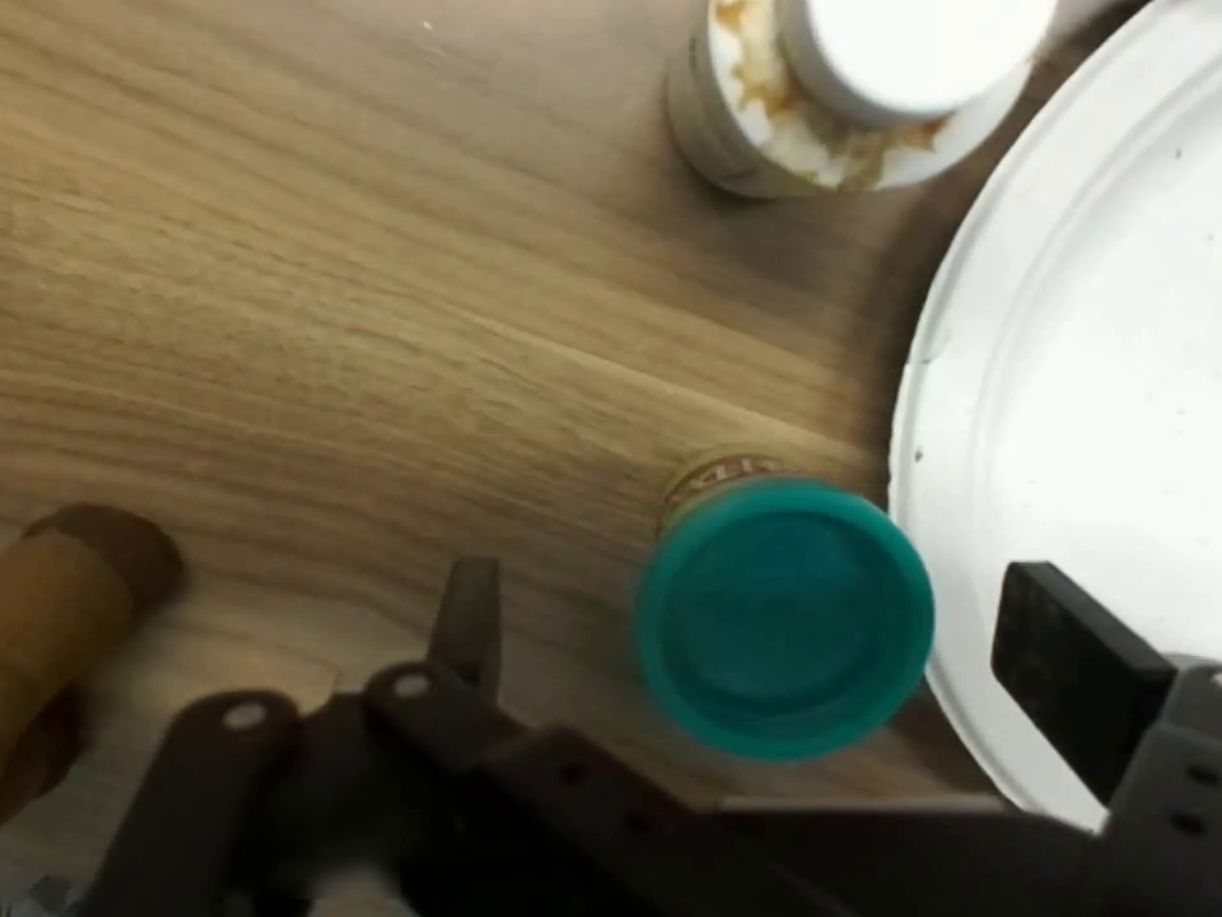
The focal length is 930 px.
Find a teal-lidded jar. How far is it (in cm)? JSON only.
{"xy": [784, 618], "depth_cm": 17.2}
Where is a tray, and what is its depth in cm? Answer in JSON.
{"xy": [1195, 381], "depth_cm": 20.1}
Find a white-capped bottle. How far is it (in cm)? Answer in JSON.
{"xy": [858, 108], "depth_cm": 10.4}
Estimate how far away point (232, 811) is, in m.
0.09
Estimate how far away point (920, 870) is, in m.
0.09
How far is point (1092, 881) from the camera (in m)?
0.08
